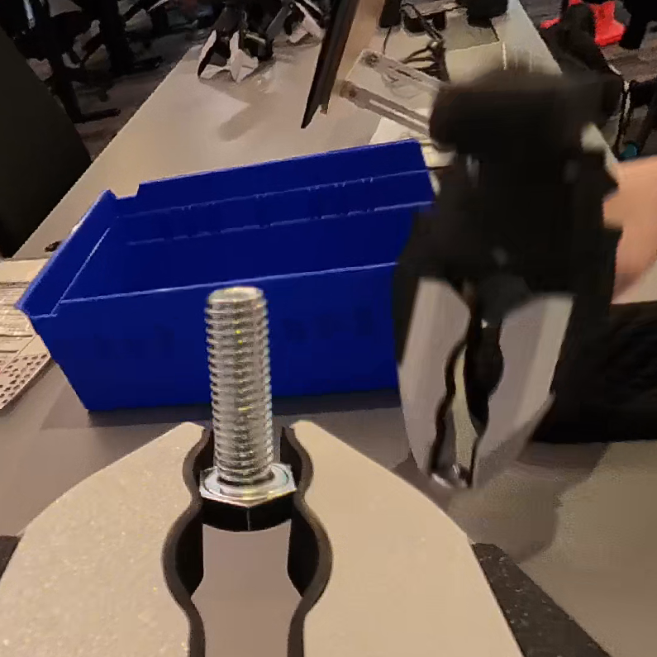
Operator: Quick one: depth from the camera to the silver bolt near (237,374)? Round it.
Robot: I'd say 0.10 m.
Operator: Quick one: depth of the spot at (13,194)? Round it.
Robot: I'd say 1.21 m.
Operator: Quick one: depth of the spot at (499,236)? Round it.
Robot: I'd say 0.32 m.
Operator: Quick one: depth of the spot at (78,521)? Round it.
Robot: I'd say 0.09 m.
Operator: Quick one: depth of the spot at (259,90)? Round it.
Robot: I'd say 1.39 m.
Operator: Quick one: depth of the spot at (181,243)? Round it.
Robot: I'd say 0.64 m.
